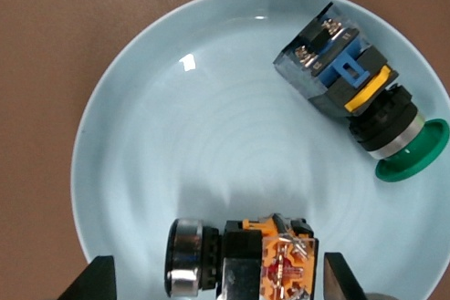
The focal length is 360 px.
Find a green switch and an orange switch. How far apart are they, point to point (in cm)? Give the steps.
Green switch: at (359, 101), depth ≈ 14.4 cm
Orange switch: at (246, 262), depth ≈ 14.8 cm
Difference across the image ≈ 8.1 cm
Depth difference = 14.8 − 14.4 = 0.4 cm
Straight-line distance = √(difference across the image² + depth difference²) = √(8.1² + 0.4²) = 8.1 cm
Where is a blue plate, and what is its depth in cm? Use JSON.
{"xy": [131, 132], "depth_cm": 17.8}
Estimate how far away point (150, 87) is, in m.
0.176
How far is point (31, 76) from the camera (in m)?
0.180
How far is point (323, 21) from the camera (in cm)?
14.6
